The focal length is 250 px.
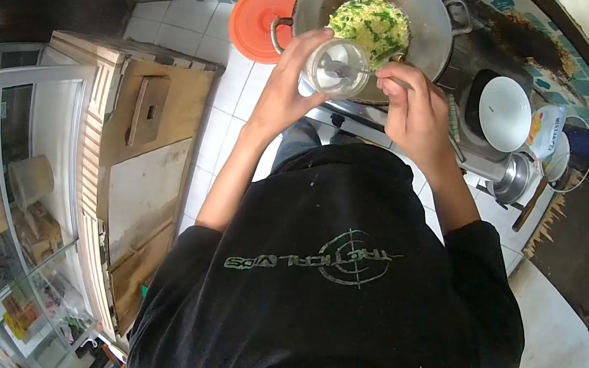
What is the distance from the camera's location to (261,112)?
1.041ft

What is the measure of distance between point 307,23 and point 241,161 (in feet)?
1.189

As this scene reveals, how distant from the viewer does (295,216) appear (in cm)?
31.4

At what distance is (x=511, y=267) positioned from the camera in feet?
4.249

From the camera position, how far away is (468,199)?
287 millimetres

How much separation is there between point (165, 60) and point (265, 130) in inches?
28.05

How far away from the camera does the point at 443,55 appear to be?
0.445 m

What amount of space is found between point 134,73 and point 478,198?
2.044m

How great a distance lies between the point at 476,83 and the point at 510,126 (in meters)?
0.166

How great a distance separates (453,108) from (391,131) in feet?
1.474

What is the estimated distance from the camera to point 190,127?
117.3cm

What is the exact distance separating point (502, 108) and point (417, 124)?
0.595m

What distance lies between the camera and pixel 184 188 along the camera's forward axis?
4.681 feet

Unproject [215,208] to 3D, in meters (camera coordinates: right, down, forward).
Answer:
(-0.120, 0.039, 0.370)

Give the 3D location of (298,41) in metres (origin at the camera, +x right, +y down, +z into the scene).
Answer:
(0.003, -0.170, 0.267)

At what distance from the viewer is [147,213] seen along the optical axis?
3.588 ft

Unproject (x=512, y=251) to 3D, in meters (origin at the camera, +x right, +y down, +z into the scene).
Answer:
(1.615, 0.555, 1.314)

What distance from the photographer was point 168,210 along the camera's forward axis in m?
1.332
